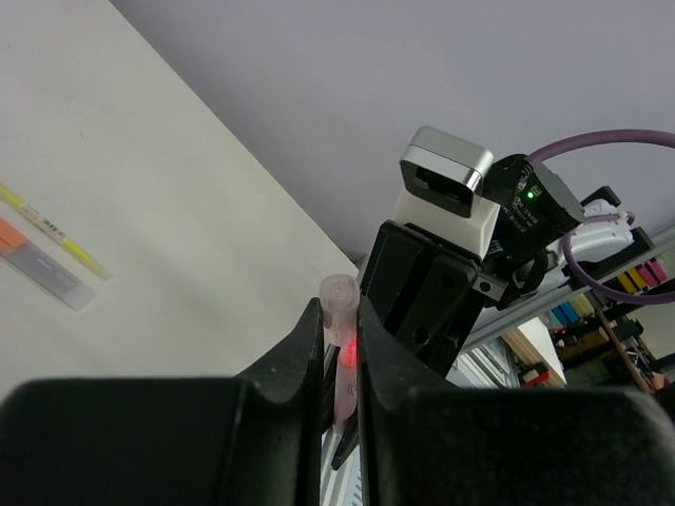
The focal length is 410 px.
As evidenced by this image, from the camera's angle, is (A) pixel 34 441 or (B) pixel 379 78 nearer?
(A) pixel 34 441

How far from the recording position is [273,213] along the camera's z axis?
2.318 feet

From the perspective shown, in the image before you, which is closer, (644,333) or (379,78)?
(379,78)

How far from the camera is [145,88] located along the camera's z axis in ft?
2.09

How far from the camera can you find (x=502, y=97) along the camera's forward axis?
0.69 m

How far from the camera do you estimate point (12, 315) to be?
1.090 ft

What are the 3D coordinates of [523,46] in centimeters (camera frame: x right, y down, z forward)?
(28.7, -33.2, 65.2)

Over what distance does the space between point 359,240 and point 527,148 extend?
14.31 inches

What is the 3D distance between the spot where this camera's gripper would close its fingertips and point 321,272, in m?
0.56

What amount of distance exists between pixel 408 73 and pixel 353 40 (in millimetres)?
109

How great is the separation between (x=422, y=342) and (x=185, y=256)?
370mm

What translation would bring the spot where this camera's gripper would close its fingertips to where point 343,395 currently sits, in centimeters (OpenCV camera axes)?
(0.2, 5.1, 5.4)

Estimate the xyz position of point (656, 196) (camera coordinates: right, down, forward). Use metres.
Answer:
(0.545, -0.102, 0.711)

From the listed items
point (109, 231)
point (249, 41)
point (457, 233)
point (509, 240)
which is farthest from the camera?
point (249, 41)

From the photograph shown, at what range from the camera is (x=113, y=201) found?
470 mm

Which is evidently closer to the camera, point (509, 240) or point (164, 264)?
point (509, 240)

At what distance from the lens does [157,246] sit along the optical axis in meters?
0.48

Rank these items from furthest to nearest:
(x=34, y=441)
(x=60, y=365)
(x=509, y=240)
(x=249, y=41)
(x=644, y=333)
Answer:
(x=644, y=333), (x=249, y=41), (x=60, y=365), (x=509, y=240), (x=34, y=441)

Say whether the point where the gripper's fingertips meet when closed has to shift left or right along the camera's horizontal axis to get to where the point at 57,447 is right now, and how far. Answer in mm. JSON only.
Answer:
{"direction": "left", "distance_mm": 20}

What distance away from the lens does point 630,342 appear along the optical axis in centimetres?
352.5

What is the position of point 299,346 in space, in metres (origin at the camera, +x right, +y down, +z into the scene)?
(-0.011, 0.022, 0.099)

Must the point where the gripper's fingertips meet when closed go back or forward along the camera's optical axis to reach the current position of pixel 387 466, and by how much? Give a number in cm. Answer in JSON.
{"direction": "back", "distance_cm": 9.2}

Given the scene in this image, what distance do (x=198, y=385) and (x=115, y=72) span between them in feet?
2.33

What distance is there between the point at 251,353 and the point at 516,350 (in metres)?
0.90

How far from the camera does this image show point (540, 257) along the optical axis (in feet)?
1.10

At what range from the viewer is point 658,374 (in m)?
3.34

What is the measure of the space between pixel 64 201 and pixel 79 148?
8.9 centimetres
